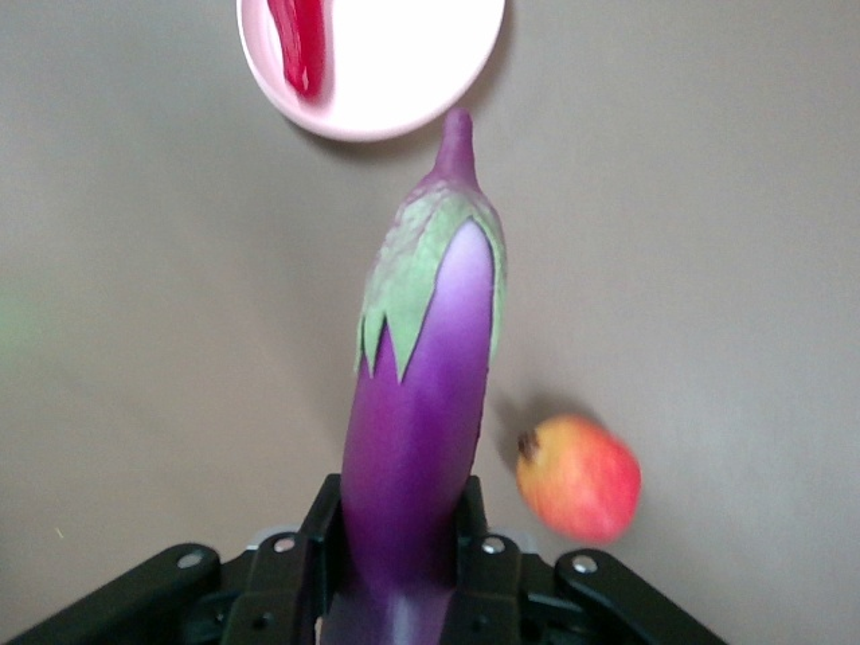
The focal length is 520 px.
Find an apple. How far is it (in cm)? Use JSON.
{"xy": [578, 479], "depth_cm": 30.8}
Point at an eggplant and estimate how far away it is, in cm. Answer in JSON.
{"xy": [418, 403], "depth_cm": 11.8}
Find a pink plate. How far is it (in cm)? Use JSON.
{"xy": [403, 75], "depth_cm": 37.9}
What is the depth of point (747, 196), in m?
0.35
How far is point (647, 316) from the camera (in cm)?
36.5
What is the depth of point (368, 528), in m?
0.12
